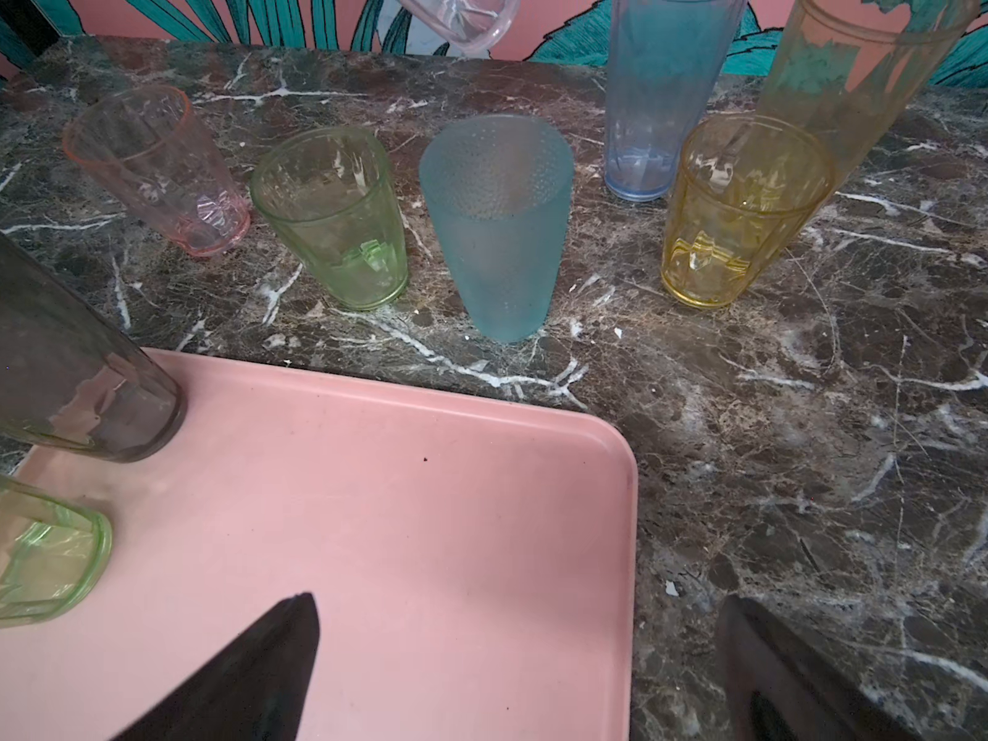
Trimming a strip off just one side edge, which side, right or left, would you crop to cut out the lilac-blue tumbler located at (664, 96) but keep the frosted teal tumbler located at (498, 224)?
right
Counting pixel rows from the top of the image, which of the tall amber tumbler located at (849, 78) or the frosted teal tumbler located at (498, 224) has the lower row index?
the tall amber tumbler
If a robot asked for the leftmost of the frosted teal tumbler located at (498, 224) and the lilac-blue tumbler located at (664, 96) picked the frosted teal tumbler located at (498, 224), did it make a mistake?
no
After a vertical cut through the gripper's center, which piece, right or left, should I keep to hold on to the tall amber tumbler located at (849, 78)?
right
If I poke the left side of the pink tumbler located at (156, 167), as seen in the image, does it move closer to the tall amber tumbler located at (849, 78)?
yes
